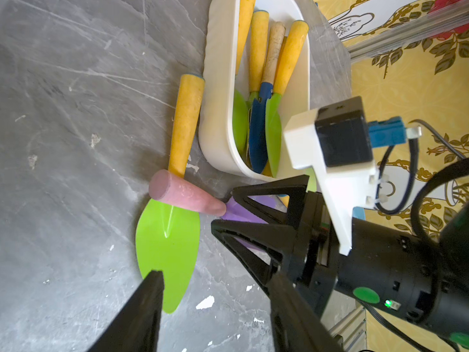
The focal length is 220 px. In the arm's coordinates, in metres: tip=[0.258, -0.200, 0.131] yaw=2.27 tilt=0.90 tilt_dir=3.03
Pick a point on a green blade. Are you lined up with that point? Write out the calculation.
Green blade: at (168, 225)
Going straight down, the gripper lands at: (113, 236)
Error right in the image ≈ 0.052 m
Error up in the image ≈ 0.002 m
Image right, in the arm's axes = (cos(yaw), sin(yaw)) = (cos(2.27), sin(2.27)) = (-0.644, 0.765)
Image up, in the arm's axes = (-sin(yaw), cos(yaw)) = (-0.765, -0.644)
Move = error right × image right + error up × image up = 0.052 × (-0.644, 0.765) + 0.002 × (-0.765, -0.644) = (-0.035, 0.038) m
New position = tip + move = (0.258, -0.200) + (-0.035, 0.038) = (0.223, -0.162) m
Distance to move = √((-0.035)² + 0.038²) = 0.052 m
Lined up (within 0.02 m)? 0.052 ≥ 0.02, so no
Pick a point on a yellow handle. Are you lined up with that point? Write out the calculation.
Yellow handle: at (299, 28)
Going straight down, the gripper lands at: (113, 236)
Error right in the image ≈ 0.214 m
Error up in the image ≈ 0.242 m
Image right, in the arm's axes = (cos(yaw), sin(yaw)) = (cos(2.27), sin(2.27)) = (-0.644, 0.765)
Image up, in the arm's axes = (-sin(yaw), cos(yaw)) = (-0.765, -0.644)
Move = error right × image right + error up × image up = 0.214 × (-0.644, 0.765) + 0.242 × (-0.765, -0.644) = (-0.323, 0.008) m
New position = tip + move = (0.258, -0.200) + (-0.323, 0.008) = (-0.065, -0.192) m
Distance to move = √((-0.323)² + 0.008²) = 0.323 m
Lined up (within 0.02 m)? 0.323 ≥ 0.02, so no
